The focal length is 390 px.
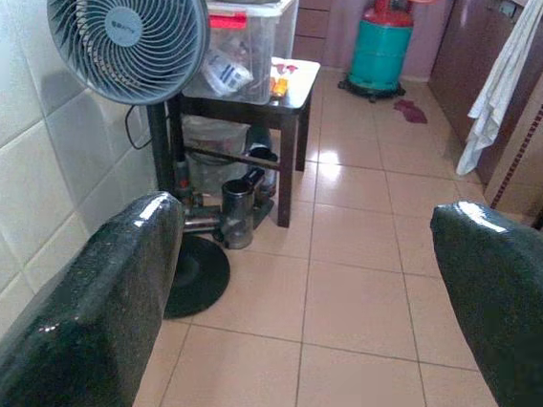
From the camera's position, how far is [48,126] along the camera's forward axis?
2.487 feet

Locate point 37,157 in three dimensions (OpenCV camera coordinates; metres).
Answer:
(-0.449, -0.089, 0.741)

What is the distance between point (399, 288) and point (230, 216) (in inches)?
20.13

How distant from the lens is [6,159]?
0.67 meters

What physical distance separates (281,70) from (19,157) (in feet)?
2.37

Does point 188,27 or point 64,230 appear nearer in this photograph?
point 188,27

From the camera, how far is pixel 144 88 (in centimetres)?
65.0

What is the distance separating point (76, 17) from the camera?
2.018ft

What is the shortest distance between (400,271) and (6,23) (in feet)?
3.52

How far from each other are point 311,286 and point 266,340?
0.669 ft

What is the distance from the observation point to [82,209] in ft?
2.98

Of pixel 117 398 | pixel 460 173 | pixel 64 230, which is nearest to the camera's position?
pixel 117 398

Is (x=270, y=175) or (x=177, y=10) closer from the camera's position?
(x=177, y=10)

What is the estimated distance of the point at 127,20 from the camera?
602 millimetres

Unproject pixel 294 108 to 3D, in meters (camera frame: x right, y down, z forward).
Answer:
(0.061, -0.246, 1.000)

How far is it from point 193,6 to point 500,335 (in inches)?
25.17

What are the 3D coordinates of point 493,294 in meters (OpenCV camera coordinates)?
(0.045, 0.019, 0.080)

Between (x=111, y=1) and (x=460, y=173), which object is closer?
(x=111, y=1)

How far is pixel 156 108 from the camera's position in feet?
2.61

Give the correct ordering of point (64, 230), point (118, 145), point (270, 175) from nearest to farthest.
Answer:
point (64, 230)
point (118, 145)
point (270, 175)

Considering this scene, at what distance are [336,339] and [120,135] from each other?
2.517 feet

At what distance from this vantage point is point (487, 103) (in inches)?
53.35

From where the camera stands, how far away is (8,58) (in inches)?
25.26
